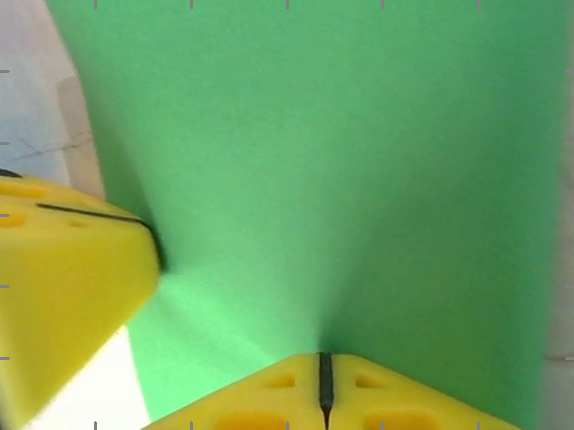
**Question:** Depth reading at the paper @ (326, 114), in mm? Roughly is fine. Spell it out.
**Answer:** Seventy-six millimetres

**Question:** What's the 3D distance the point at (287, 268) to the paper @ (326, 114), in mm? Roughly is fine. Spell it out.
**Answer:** Thirty-one millimetres

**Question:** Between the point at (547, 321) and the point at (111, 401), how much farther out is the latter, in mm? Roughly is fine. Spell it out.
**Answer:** Eighty-seven millimetres

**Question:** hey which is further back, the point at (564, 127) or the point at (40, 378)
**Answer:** The point at (40, 378)

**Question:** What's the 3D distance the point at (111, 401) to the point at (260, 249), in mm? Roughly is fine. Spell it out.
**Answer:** Ninety millimetres

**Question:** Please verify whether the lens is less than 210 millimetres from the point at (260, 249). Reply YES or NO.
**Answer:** YES

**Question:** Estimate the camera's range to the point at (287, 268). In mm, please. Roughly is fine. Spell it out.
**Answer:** Ninety-three millimetres

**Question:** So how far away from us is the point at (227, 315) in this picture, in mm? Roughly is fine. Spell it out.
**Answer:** One hundred eight millimetres

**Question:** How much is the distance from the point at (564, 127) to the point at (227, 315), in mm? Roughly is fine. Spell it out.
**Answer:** Seventy-four millimetres

